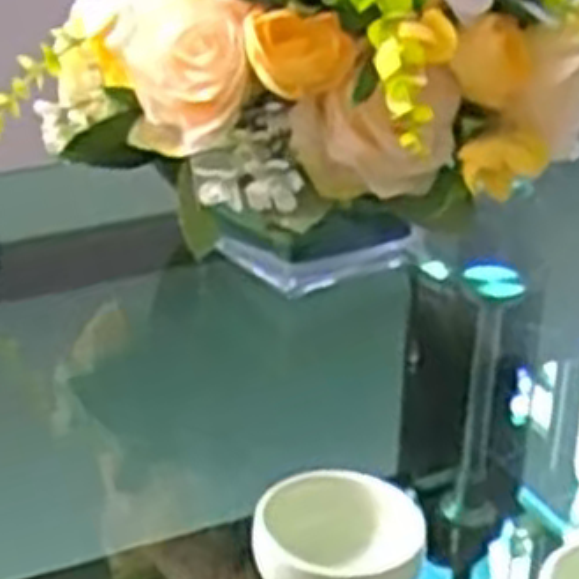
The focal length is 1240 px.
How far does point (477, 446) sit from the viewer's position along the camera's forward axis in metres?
0.72

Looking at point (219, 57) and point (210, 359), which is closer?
point (219, 57)

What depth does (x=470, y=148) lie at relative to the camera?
0.56 m

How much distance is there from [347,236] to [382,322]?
61 mm

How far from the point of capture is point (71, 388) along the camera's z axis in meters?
0.70

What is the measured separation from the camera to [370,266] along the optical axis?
2.219 ft

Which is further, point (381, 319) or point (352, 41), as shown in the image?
point (381, 319)

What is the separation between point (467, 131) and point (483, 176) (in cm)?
2.7

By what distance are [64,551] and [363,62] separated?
0.33m

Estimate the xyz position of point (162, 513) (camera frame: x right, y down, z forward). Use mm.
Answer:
(-70, 122, 693)

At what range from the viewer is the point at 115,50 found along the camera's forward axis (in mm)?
566

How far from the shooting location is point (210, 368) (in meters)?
0.69

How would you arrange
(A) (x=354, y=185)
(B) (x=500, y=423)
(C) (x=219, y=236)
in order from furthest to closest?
(B) (x=500, y=423) → (C) (x=219, y=236) → (A) (x=354, y=185)

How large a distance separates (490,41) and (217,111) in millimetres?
125

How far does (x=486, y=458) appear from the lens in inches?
28.63

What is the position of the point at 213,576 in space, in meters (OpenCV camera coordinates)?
(-0.041, 0.153, 0.683)

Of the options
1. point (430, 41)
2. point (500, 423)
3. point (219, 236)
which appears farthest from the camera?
point (500, 423)

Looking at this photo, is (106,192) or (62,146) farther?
(106,192)

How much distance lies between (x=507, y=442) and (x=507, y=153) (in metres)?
0.22

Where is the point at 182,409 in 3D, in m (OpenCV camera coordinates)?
(-0.059, 0.065, 0.688)

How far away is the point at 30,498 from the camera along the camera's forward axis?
2.290ft

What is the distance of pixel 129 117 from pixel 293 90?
9.4cm

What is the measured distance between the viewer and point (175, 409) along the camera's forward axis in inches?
27.17
